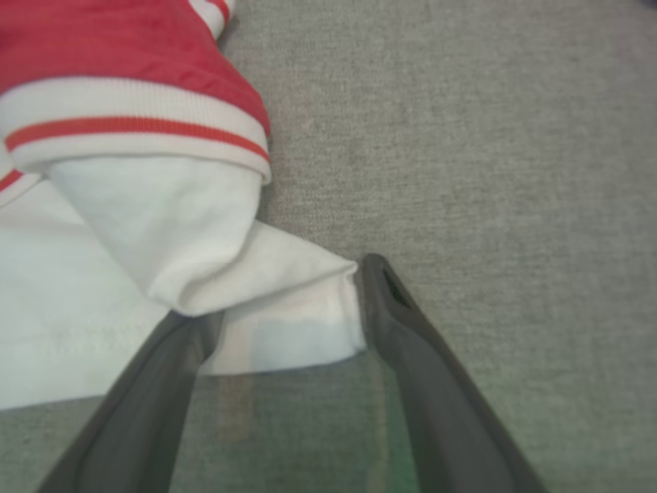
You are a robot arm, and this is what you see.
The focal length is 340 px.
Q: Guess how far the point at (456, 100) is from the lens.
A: 10.8 cm
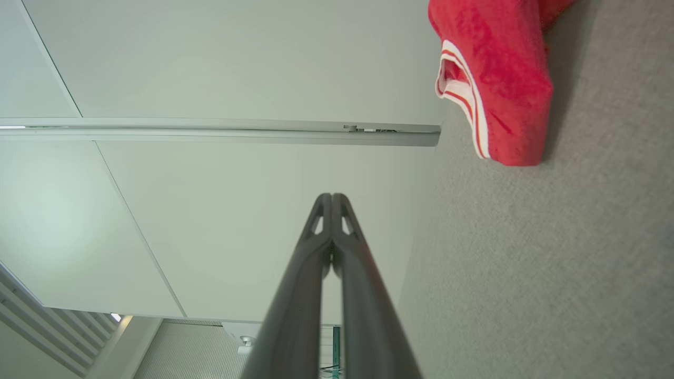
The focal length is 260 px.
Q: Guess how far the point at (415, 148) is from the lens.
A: 73.9 cm
